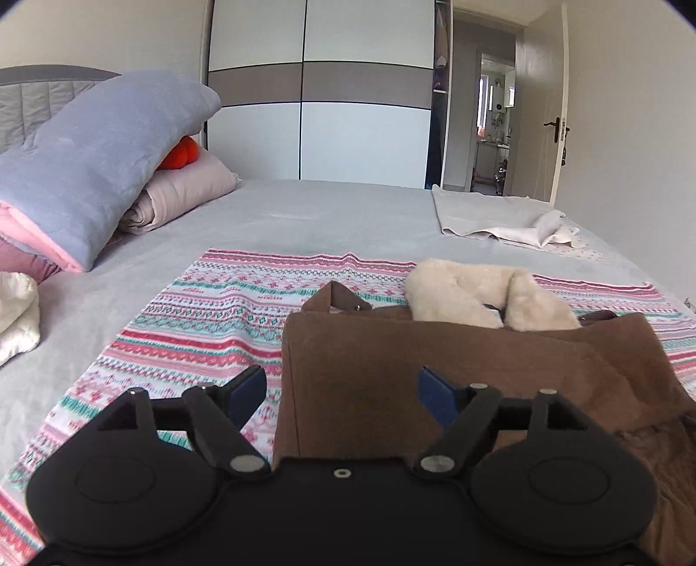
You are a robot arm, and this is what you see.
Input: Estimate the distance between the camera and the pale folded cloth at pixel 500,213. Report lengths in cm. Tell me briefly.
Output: Looks like 106.1 centimetres.
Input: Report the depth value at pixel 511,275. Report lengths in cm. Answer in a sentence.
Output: I'd say 48.3 centimetres.
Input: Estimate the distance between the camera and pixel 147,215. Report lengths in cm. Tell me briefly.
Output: Roughly 78.9 centimetres.
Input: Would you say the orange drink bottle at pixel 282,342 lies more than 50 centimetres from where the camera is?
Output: I can't spot any orange drink bottle.
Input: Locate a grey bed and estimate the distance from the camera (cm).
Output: 326,213, 96.1 centimetres
